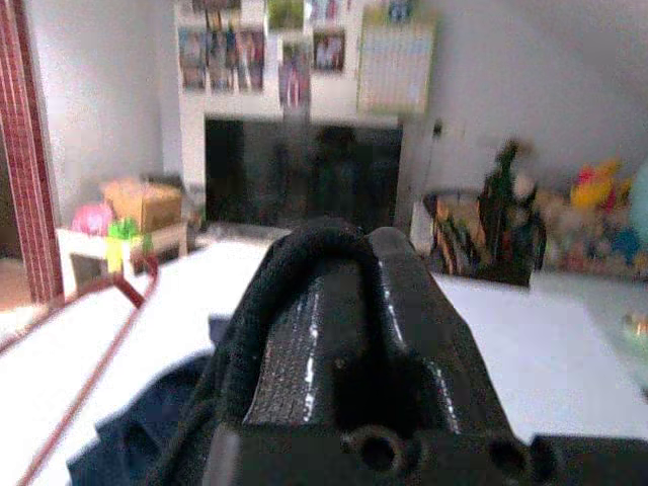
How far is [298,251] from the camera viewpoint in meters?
0.069

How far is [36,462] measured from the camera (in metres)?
0.326

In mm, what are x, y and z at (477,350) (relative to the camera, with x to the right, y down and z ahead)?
(27, 20, 72)

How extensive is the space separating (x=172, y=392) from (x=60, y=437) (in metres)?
0.098

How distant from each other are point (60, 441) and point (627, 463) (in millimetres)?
416

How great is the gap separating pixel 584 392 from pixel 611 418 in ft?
0.138

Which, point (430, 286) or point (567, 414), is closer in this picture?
point (430, 286)

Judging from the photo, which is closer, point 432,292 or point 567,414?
point 432,292

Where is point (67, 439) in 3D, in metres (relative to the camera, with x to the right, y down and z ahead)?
(-0.218, 0.171, 0.349)

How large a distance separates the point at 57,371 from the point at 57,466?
5.79 inches

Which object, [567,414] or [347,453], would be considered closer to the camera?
[347,453]

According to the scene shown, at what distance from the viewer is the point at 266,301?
0.067m

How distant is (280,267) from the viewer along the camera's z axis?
6.8cm

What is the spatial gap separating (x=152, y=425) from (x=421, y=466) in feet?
0.932

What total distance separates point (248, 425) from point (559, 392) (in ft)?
1.692

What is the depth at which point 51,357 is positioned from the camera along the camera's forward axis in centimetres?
46.8

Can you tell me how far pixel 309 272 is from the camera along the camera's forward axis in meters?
0.070

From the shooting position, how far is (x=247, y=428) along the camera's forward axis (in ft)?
0.201

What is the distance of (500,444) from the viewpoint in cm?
6.2

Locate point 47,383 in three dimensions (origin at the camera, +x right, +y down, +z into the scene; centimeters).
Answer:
(-28.5, 14.9, 42.3)

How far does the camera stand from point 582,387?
1.580ft
